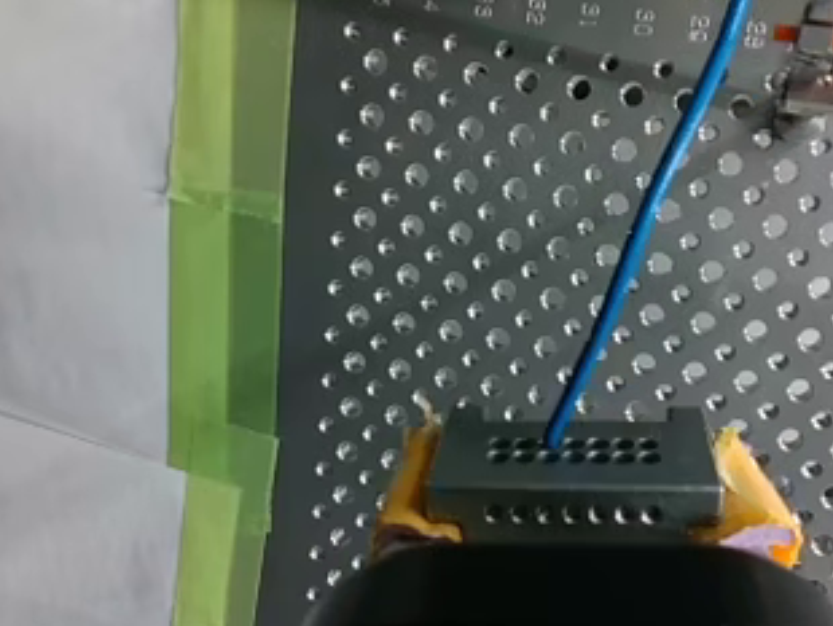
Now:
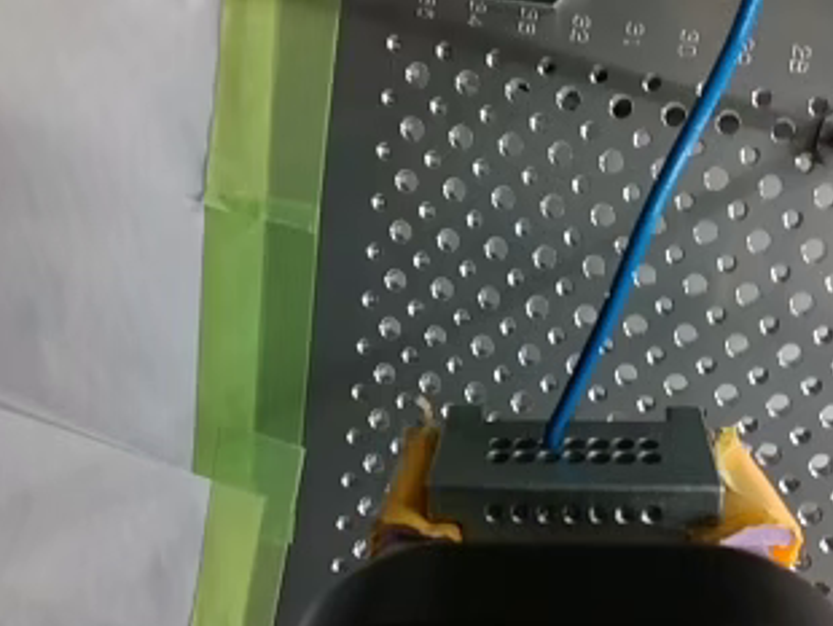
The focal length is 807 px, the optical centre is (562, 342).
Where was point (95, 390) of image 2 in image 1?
[68, 387]
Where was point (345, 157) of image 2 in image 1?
[306, 146]
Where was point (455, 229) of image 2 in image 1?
[419, 215]
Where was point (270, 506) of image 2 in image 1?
[246, 497]
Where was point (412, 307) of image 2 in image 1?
[379, 294]
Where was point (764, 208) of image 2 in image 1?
[725, 185]
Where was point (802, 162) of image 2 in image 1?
[761, 138]
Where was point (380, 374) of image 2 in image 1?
[350, 362]
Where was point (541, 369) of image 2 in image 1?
[510, 352]
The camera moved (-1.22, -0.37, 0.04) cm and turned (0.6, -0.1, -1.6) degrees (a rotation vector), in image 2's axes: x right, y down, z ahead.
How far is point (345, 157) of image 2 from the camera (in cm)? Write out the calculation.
In image 1: (306, 146)
Lens distortion: small
Corrected for the turn = (306, 146) rotated by (-0.6, 0.1, 1.6) degrees = (314, 148)
Shift in x = 314 - 345 = -31 px
Pixels from centre = 314 - 562 = -248 px
Depth = (focal length × move right - pixels from centre × move ahead) / shift = (807 × (-1.22) - (-248) × 0.04) / (-31) = (-984.54 - (-9.92)) / (-31) = -974.62 / (-31) = 31.4 cm
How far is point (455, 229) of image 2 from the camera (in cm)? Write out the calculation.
In image 1: (419, 215)
Lens distortion: small
Corrected for the turn = (419, 215) rotated by (-0.6, 0.1, 1.6) degrees = (424, 220)
Shift in x = 424 - 455 = -31 px
Pixels from centre = 424 - 562 = -138 px
Depth = (focal length × move right - pixels from centre × move ahead) / shift = (807 × (-1.22) - (-138) × 0.04) / (-31) = (-984.54 - (-5.52)) / (-31) = -979.02 / (-31) = 31.6 cm
